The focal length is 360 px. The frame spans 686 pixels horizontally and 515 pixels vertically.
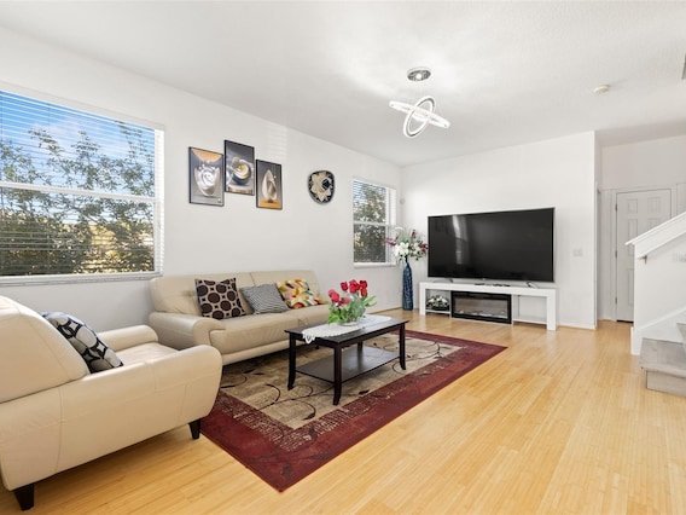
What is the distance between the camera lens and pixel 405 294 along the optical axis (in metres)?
6.54

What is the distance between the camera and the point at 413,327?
17.1 ft

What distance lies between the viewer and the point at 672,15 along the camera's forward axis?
103 inches

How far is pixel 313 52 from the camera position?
2.95 meters

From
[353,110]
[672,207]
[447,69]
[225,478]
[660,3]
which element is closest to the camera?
[225,478]

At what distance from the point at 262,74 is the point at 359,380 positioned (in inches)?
114

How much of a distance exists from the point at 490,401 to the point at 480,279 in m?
3.62

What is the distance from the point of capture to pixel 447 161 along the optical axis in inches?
255

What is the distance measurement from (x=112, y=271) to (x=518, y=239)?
17.2ft

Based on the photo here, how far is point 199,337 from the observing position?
2.84 metres

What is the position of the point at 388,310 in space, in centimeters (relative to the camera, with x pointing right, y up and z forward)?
(80, -94, 650)

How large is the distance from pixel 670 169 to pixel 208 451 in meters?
6.89

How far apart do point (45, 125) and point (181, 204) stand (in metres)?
1.25

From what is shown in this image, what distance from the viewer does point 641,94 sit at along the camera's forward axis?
3.92 m

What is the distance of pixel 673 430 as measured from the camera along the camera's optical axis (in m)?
2.27

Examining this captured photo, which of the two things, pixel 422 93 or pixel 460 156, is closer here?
pixel 422 93

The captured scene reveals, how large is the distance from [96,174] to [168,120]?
0.90 m

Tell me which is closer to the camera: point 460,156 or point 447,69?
point 447,69

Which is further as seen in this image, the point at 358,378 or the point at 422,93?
the point at 422,93

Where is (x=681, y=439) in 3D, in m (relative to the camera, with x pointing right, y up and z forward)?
(1.95, -1.05, 2.17)

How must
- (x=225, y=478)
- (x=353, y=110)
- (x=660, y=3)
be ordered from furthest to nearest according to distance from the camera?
(x=353, y=110)
(x=660, y=3)
(x=225, y=478)

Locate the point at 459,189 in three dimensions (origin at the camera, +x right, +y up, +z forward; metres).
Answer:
(2.00, 1.18, 6.33)

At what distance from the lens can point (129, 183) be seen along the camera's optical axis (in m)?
3.35
